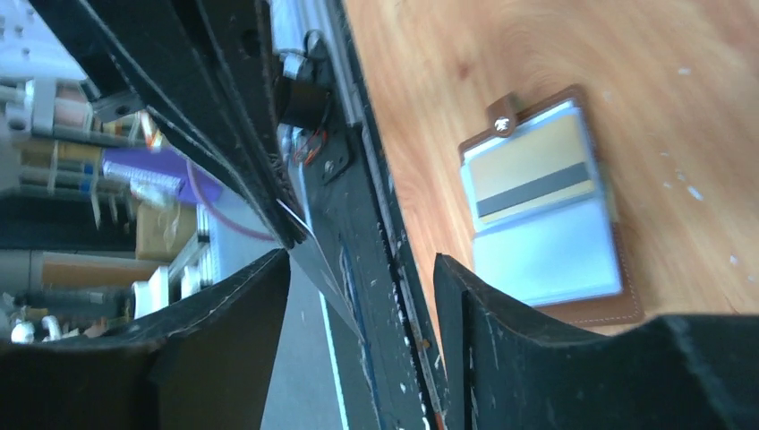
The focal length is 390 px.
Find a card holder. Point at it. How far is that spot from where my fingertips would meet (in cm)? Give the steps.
Where the fingertips would meet: at (360, 259), depth ~ 14.9 cm
Card holder: at (546, 245), depth ~ 24.8 cm
Forward = object depth - fingertip depth = 24.8 - 14.9 = 9.9 cm
Right of the fingertips ~ 11.7 cm
Down from the fingertips ~ 0.3 cm
Distance = sqrt(forward**2 + right**2 + down**2) = sqrt(9.9**2 + 11.7**2 + 0.3**2) = 15.3 cm
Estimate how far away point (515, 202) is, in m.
0.276
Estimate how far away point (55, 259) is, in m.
3.327
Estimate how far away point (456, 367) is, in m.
0.107
